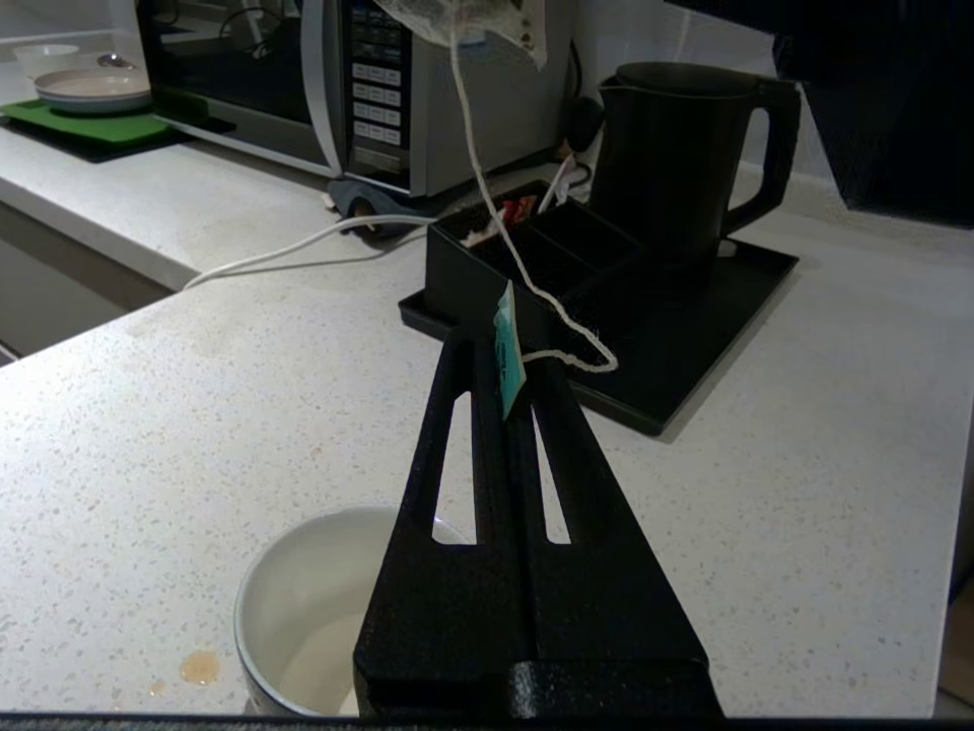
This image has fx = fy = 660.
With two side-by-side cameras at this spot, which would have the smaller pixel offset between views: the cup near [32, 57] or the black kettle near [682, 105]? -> the cup
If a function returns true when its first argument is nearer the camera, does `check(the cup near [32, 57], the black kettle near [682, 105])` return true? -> no
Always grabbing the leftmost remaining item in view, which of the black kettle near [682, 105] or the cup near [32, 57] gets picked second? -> the black kettle
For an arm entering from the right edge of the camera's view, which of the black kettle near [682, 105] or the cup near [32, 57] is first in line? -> the black kettle
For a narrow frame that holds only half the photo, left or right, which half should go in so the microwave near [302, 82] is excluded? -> right
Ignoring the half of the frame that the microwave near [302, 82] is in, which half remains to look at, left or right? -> right
